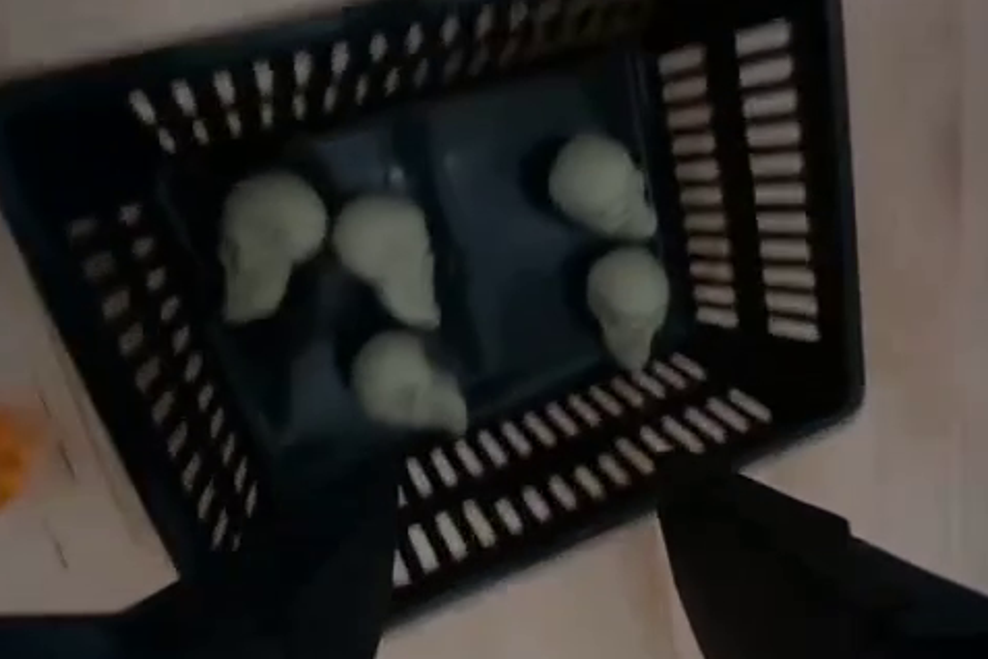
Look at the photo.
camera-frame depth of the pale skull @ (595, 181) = 0.163 m.
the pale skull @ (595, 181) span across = 0.020 m.
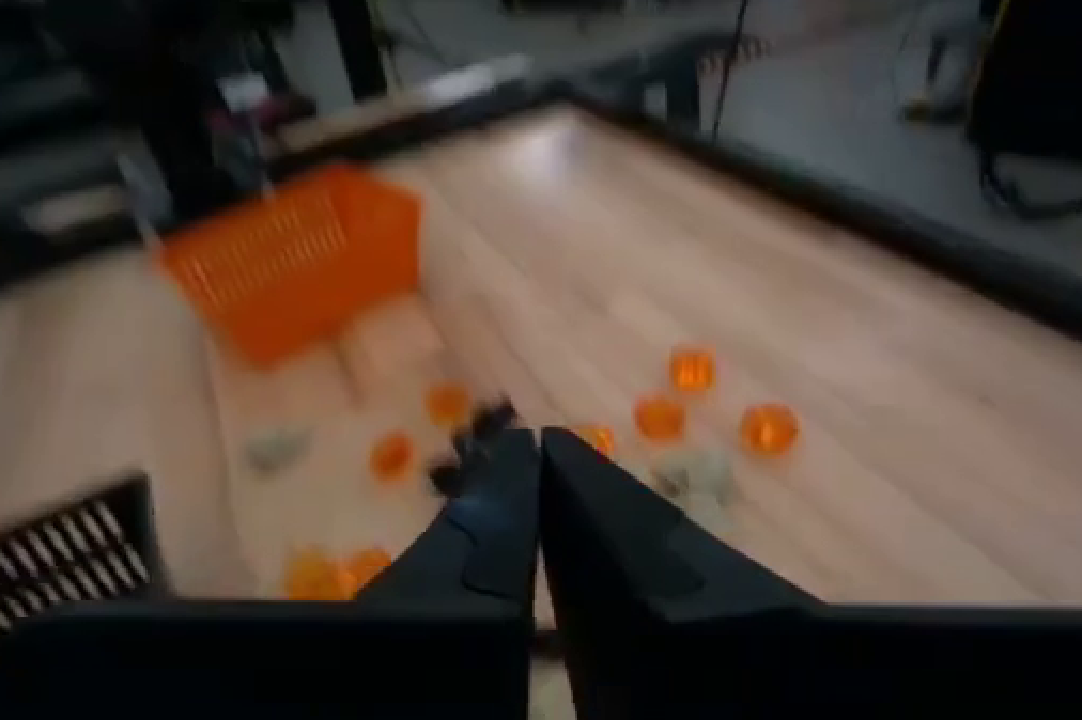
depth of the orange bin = 0.420 m.
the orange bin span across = 0.146 m.
